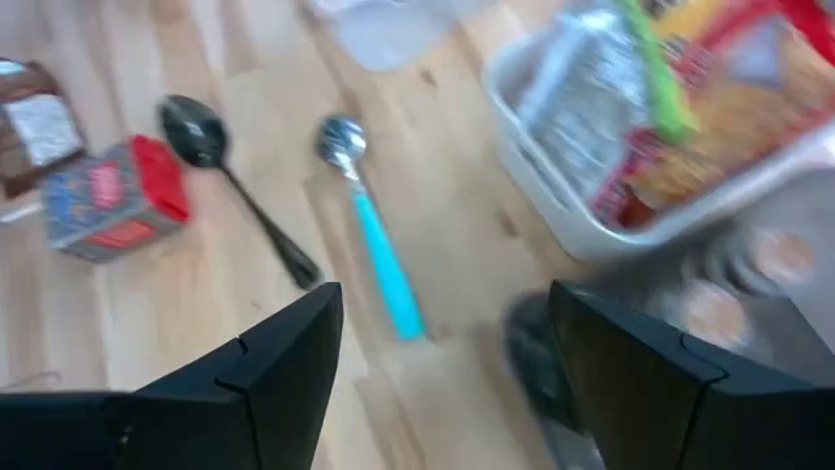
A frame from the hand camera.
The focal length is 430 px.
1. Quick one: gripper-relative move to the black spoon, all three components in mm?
left by 188 mm; up by 18 mm; forward by 247 mm
